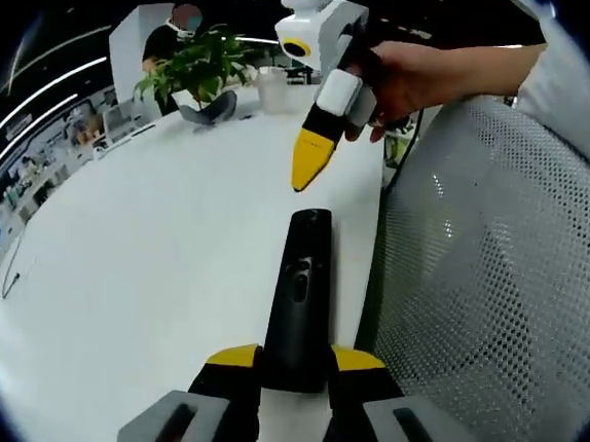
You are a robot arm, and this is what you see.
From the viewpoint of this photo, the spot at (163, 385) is 9.6 cm away.
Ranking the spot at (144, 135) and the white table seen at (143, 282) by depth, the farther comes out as the spot at (144, 135).
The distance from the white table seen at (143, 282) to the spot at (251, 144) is 30.8 cm.
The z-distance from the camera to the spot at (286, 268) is 14.3 cm.
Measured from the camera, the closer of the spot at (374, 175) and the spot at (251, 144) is the spot at (374, 175).
